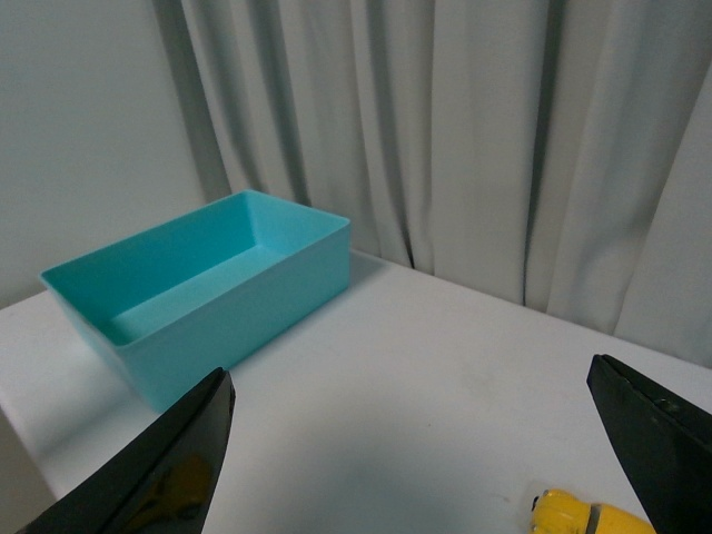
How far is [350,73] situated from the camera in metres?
0.568

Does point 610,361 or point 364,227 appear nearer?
point 610,361

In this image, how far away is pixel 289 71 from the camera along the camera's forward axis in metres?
0.619

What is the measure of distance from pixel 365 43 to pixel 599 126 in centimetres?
27.1

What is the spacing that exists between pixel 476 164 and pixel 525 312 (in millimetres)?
204

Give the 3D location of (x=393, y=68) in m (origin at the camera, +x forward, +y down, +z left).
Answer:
(0.517, -0.239, -0.043)

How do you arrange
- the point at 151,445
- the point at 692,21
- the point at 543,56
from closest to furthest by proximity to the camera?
the point at 151,445 → the point at 692,21 → the point at 543,56

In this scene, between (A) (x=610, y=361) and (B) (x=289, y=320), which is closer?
(A) (x=610, y=361)

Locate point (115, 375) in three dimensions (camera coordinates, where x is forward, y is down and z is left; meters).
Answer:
(0.534, 0.125, 0.293)

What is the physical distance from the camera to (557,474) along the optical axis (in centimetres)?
37.8

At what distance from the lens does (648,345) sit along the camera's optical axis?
1.595 ft

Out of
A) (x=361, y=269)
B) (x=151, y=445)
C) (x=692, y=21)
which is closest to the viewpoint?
(x=151, y=445)

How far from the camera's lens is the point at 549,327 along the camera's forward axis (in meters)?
0.538

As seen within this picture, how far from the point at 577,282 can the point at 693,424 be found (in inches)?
18.38

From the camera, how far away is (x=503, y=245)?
1.764 ft

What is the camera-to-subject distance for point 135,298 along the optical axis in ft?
2.124

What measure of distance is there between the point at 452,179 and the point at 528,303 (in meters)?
0.191

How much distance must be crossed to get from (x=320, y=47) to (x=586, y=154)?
355 mm

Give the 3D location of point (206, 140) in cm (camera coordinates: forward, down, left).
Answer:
(84.5, -25.2, 28.7)

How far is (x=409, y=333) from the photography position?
55.4 cm

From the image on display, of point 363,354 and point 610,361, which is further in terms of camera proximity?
point 363,354

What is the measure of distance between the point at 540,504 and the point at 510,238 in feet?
0.966

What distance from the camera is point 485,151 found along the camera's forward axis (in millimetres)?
478
